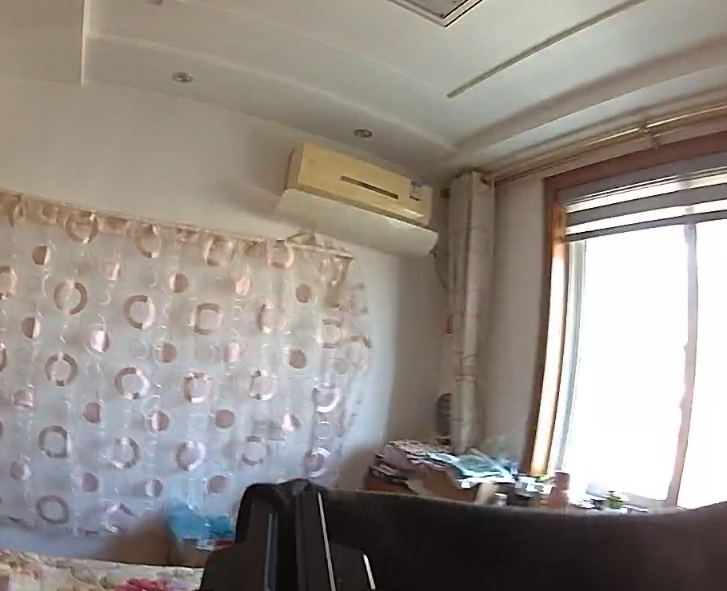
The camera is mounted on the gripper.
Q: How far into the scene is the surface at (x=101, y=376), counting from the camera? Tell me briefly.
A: It's roughly 189 centimetres from the lens.
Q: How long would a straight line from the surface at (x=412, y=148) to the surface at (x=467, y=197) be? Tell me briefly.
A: It comes to 41 centimetres.
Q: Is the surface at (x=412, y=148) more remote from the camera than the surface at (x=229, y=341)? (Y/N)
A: Y
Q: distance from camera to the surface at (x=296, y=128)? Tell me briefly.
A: 255 centimetres from the camera.
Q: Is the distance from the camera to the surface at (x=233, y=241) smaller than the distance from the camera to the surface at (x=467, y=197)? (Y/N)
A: Y
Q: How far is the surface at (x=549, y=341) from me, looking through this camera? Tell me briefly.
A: Looks like 224 centimetres.
